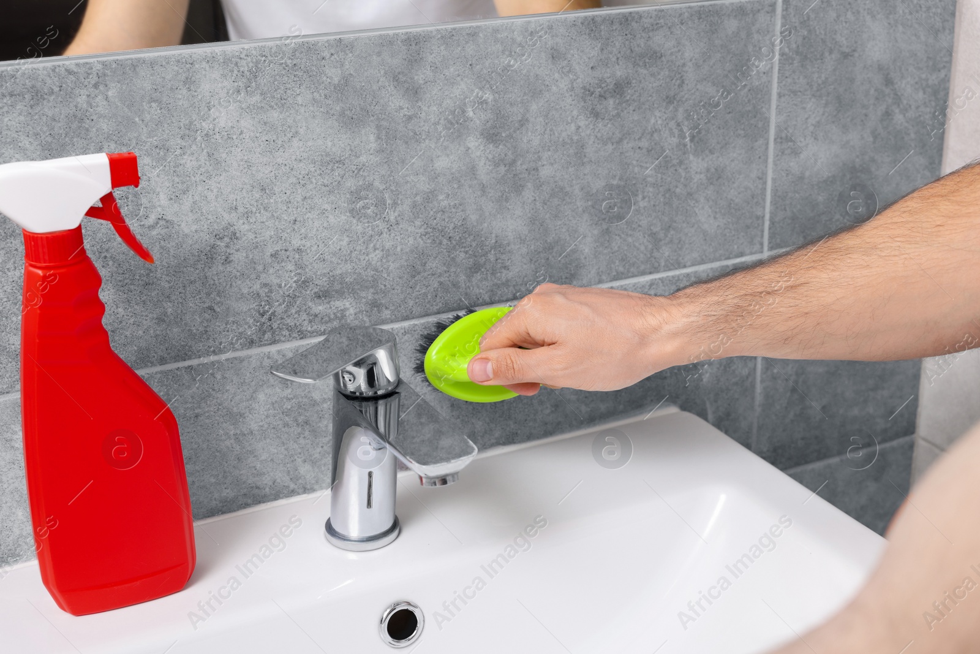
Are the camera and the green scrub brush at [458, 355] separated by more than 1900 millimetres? nope
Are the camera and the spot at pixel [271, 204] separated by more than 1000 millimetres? nope
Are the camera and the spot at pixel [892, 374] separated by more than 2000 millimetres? nope
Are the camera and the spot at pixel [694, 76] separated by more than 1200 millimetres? nope
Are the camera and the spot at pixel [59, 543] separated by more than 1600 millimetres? nope
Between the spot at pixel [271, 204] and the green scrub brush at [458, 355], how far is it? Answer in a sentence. The spot at pixel [271, 204] lies at a distance from the green scrub brush at [458, 355] of about 6.0 inches.
